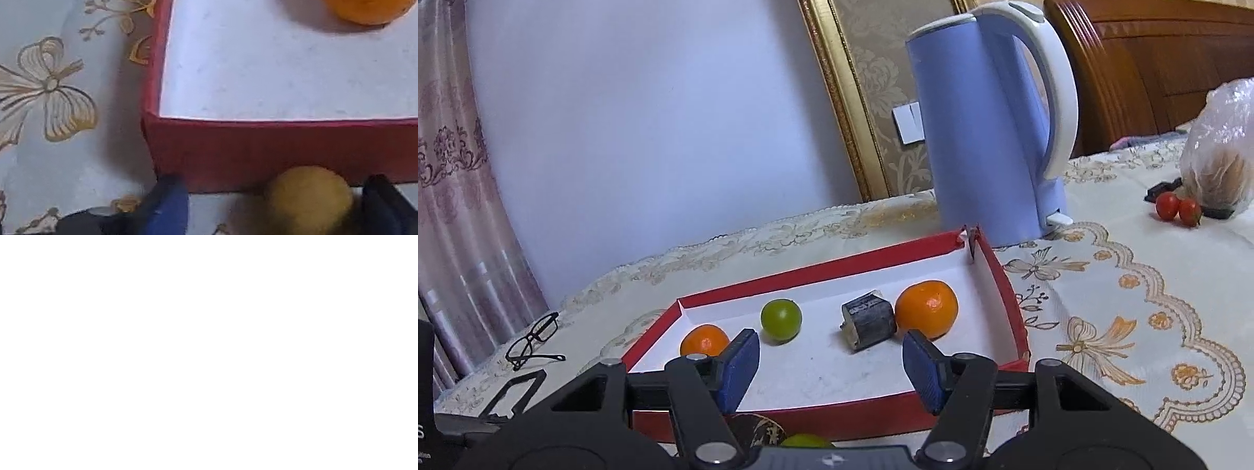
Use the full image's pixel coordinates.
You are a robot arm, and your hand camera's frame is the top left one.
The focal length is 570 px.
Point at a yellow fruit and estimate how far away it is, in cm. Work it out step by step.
Location: (311, 212)
Endpoints: (267, 185), (339, 232)
Apparent size = sqrt((339 - 267)^2 + (232 - 185)^2) = 86 px
Physical size: about 2.3 cm
Distance from the camera = focal length * physical size / apparent size = 570 * 2.3 / 86 = 15.2 cm
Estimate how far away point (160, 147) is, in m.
0.16
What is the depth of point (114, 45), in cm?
22.2
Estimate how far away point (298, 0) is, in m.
0.25
